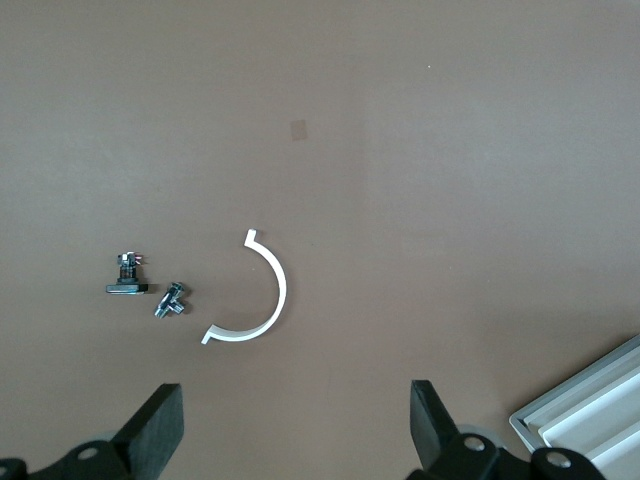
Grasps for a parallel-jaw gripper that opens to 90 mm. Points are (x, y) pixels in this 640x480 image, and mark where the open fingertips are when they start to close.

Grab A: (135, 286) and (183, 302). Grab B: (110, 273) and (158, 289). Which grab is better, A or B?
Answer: B

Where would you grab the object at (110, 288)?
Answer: [[122, 247], [142, 299]]

